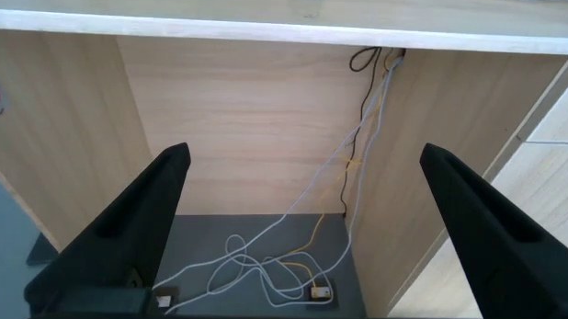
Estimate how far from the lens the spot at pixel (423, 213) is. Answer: 699 millimetres
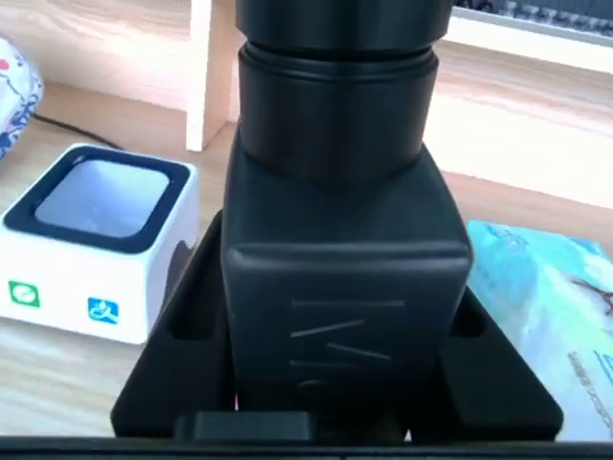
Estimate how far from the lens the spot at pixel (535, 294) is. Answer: 264 millimetres
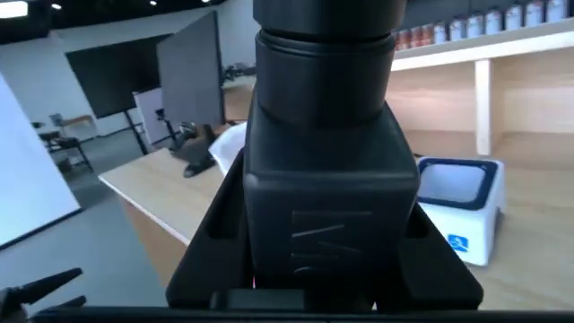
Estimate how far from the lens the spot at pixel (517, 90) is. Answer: 473 millimetres
